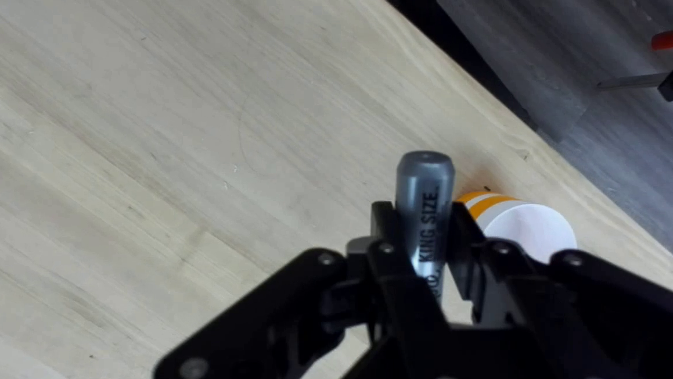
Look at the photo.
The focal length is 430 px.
[request] depth of the spot at x=134, y=216
[reply] 0.348 metres.
[request] Is the gap between the camera and the spot at x=133, y=124 smaller than 0.8 metres?
[reply] Yes.
[request] How far is the spot at x=134, y=216 away from the spot at x=220, y=245?
[reply] 0.072 metres.
